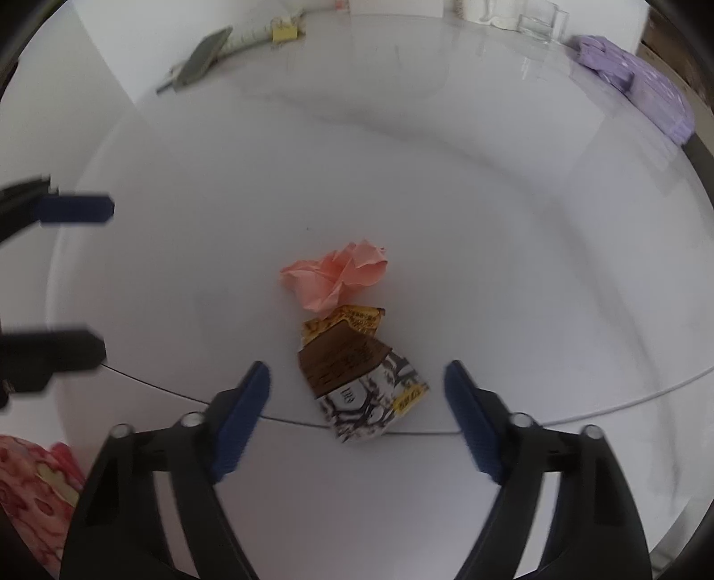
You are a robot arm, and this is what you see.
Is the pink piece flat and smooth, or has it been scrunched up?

The pink piece is scrunched up.

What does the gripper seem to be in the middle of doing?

It seems to be moving in to pick up small crumpled scraps from a table.

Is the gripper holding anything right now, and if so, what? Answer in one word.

Nothing

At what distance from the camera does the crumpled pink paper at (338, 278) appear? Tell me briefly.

13.5 centimeters.

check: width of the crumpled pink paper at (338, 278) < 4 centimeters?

Yes.

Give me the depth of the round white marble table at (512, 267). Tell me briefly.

Depth: 14.7 centimeters.

